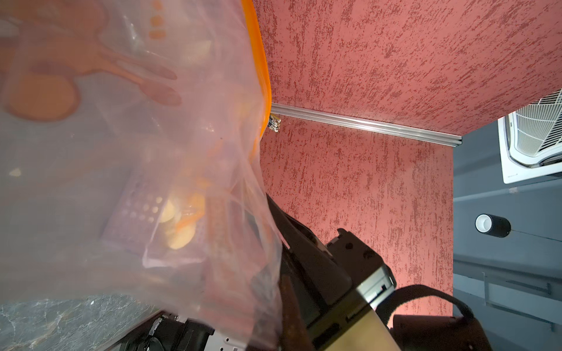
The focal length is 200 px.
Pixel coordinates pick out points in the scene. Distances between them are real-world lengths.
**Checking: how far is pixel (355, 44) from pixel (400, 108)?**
35 cm.

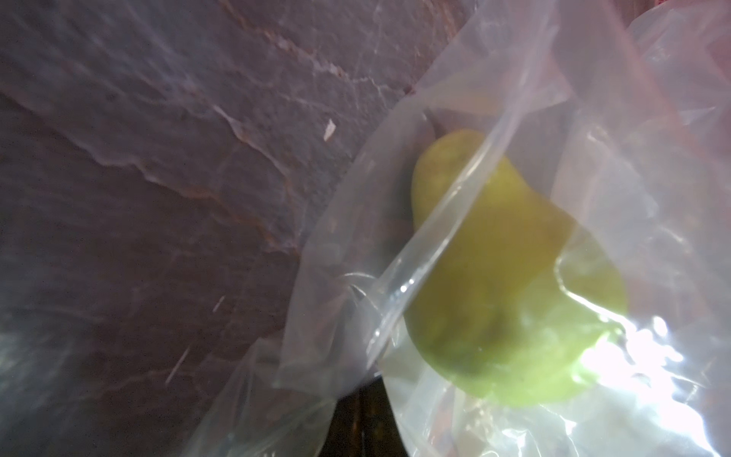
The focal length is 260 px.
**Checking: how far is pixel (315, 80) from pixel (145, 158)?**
5 cm.

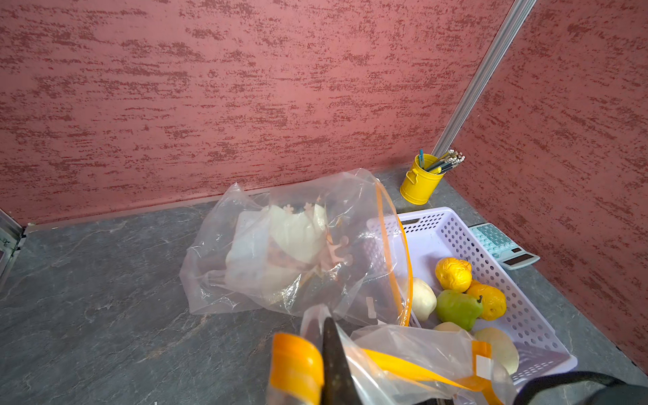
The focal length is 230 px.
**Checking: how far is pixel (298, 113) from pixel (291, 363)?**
55 cm.

